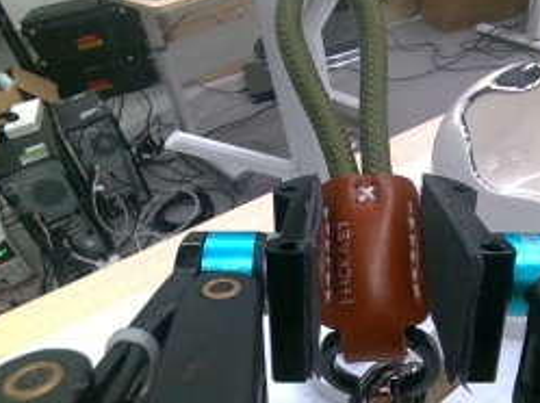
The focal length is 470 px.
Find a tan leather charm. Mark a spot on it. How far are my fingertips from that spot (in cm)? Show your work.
Where the fingertips would meet: at (370, 243), depth: about 11.4 cm
Tan leather charm: at (371, 269), depth: about 9.0 cm
Forward = object depth - fingertip depth = 9.0 - 11.4 = -2.4 cm
Right of the fingertips: about -0.2 cm
Down from the fingertips: about 0.4 cm
Distance = sqrt(forward^2 + right^2 + down^2) = sqrt((-2.4)^2 + (-0.2)^2 + 0.4^2) = 2.4 cm
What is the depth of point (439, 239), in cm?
9.0
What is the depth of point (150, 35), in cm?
160.7
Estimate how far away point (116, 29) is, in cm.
228.3
